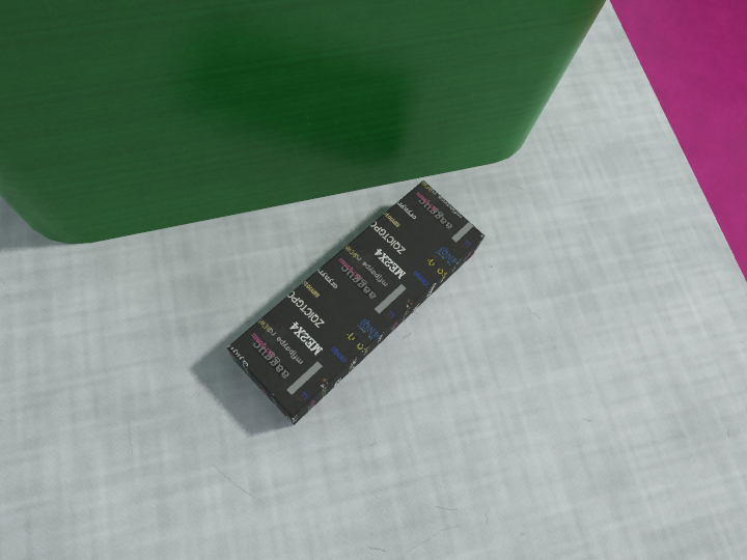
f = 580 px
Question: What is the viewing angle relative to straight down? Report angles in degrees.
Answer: 22

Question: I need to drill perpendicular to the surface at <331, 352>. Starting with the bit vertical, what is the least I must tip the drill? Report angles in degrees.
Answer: 0

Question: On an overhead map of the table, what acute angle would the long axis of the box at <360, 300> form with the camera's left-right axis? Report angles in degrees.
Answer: 45

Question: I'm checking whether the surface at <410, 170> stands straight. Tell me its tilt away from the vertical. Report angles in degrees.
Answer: 0

